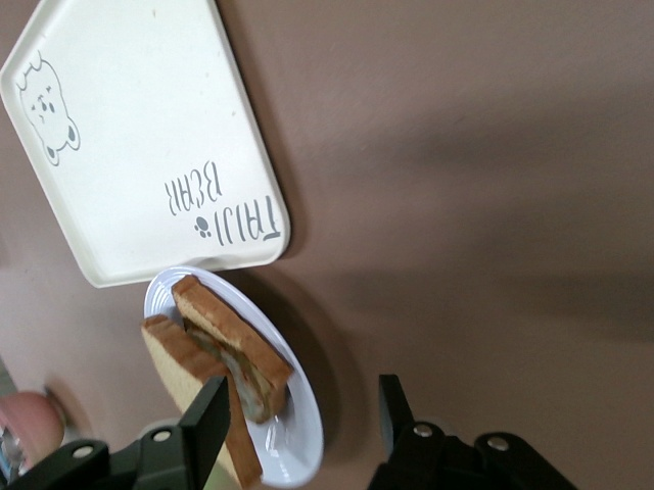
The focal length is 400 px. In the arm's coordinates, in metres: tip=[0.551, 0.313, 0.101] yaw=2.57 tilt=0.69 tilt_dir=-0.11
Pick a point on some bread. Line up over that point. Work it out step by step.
Bread: at (262, 372)
Where the gripper would land: (412, 287)
Gap right in the picture ≈ -0.082 m
Gap up in the picture ≈ -0.068 m
Picture right, in the arm's axes = (cos(yaw), sin(yaw)) = (cos(2.57), sin(2.57)) = (-0.841, 0.541)
Picture up, in the arm's axes = (-sin(yaw), cos(yaw)) = (-0.541, -0.841)
Move = gap right · picture right + gap up · picture up = -0.082 · (-0.841, 0.541) + (-0.068) · (-0.541, -0.841) = (0.106, 0.013) m
Target = tip + move = (0.551, 0.313) + (0.106, 0.013) = (0.657, 0.326) m
Distance to move = √(0.106² + 0.013²) = 0.107 m
Lined up already (within 0.02 m)? 0.107 ≥ 0.02, so no
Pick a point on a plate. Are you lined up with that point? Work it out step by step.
Plate: at (287, 441)
Where the gripper would land: (412, 287)
Gap right in the picture ≈ -0.089 m
Gap up in the picture ≈ -0.165 m
Picture right, in the arm's axes = (cos(yaw), sin(yaw)) = (cos(2.57), sin(2.57)) = (-0.841, 0.541)
Picture up, in the arm's axes = (-sin(yaw), cos(yaw)) = (-0.541, -0.841)
Move = gap right · picture right + gap up · picture up = -0.089 · (-0.841, 0.541) + (-0.165) · (-0.541, -0.841) = (0.164, 0.091) m
Target = tip + move = (0.551, 0.313) + (0.164, 0.091) = (0.715, 0.404) m
Distance to move = √(0.164² + 0.091²) = 0.188 m
Lined up (within 0.02 m)? 0.188 ≥ 0.02, so no
